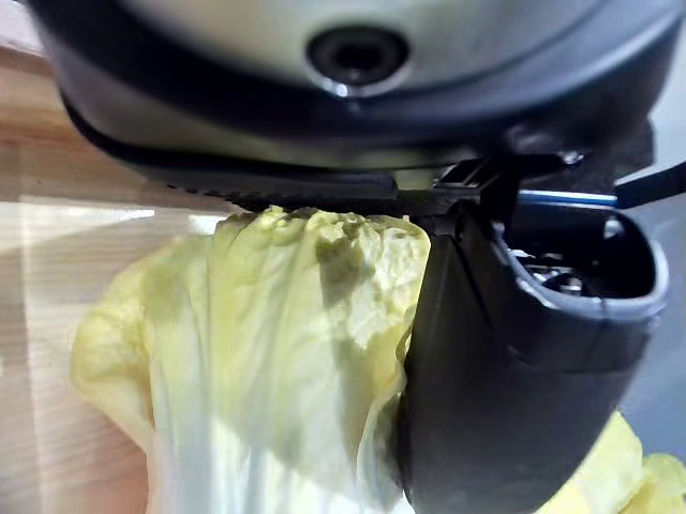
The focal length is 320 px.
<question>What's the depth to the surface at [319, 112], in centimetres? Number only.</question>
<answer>4.5</answer>
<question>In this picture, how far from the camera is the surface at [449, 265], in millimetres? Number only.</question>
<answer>61</answer>
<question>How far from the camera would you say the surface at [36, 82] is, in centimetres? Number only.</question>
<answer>9.4</answer>
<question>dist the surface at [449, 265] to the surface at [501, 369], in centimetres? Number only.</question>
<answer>2.1</answer>
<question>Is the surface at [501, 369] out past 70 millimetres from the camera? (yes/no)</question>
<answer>No</answer>
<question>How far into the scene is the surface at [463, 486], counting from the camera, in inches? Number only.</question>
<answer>2.8</answer>
